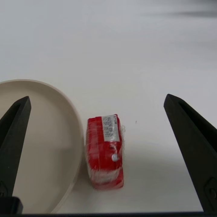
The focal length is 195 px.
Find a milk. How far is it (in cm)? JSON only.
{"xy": [105, 150], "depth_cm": 17.4}
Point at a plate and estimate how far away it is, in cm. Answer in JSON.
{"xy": [51, 120], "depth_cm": 28.5}
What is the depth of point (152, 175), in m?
0.225
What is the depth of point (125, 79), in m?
0.305
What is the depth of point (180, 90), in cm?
27.7
